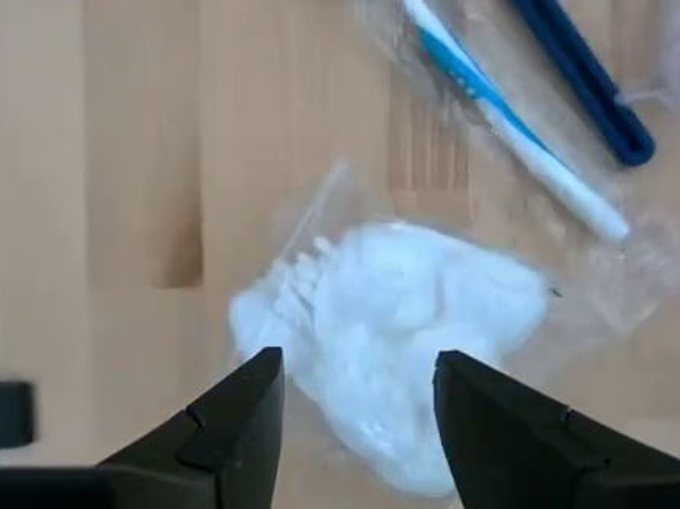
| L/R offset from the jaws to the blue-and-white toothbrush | right: 7.6 cm |
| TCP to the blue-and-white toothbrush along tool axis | 5.4 cm |
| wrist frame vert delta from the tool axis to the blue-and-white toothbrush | up: 2.3 cm |
